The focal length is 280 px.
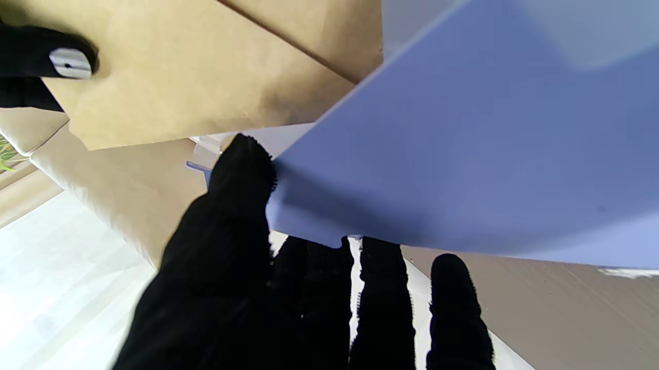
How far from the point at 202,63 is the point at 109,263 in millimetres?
439

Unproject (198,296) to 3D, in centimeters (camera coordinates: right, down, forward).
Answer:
(-2.4, 2.1, 5.5)

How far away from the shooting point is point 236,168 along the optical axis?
0.08 metres

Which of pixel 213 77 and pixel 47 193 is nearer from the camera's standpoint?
pixel 213 77

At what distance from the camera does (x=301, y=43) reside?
126 millimetres

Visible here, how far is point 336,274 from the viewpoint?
0.13m

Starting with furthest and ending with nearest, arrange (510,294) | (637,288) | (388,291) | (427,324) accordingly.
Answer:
(427,324) > (510,294) > (637,288) > (388,291)

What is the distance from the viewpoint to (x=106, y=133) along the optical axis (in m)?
0.16

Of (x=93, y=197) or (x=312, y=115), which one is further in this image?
(x=93, y=197)

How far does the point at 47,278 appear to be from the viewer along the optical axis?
0.41 m

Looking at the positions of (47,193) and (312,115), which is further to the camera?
(47,193)

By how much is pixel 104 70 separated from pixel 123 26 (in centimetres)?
2.6

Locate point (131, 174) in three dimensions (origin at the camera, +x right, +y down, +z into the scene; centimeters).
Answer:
(-34.1, -2.8, 50.8)

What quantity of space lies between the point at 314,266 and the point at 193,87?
0.351 ft

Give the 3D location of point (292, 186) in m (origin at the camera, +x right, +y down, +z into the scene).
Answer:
(-0.010, -0.001, 0.109)

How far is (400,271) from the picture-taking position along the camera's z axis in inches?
5.08

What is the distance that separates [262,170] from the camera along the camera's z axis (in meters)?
0.09

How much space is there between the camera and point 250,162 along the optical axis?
0.280 feet

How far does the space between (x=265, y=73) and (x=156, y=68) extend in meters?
0.06

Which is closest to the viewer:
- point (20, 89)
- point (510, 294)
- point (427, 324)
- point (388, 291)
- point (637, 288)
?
point (388, 291)

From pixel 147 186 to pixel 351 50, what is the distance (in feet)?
1.62

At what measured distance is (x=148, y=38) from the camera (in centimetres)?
13.0

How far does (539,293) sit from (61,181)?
72.8cm
